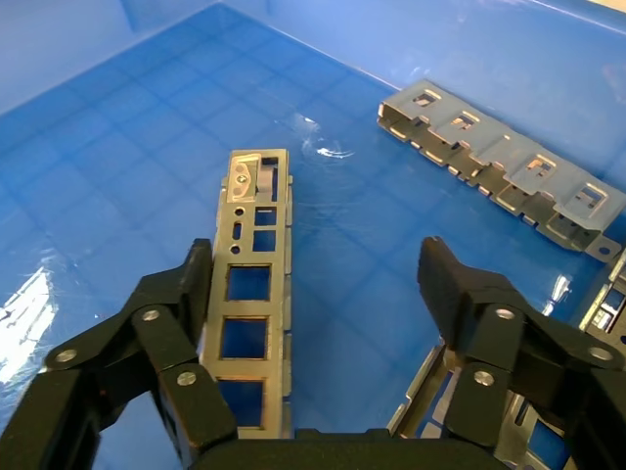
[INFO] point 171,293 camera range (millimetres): 121
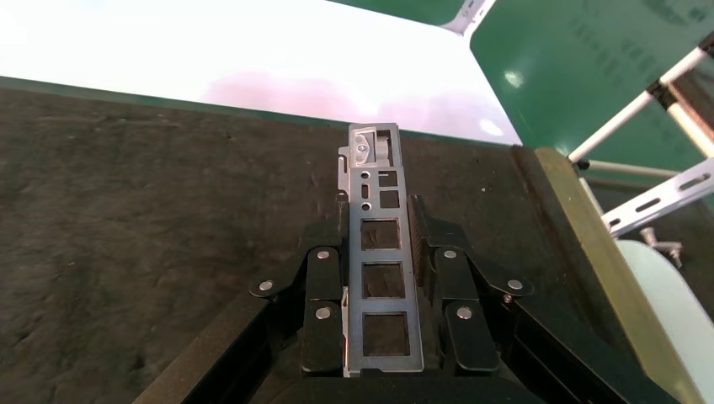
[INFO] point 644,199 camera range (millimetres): 430
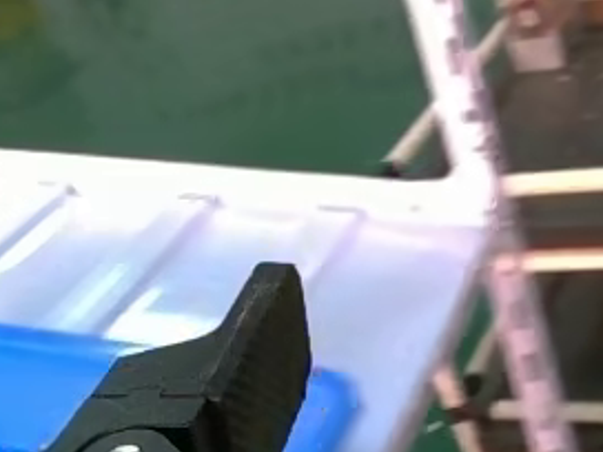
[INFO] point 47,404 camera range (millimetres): 539
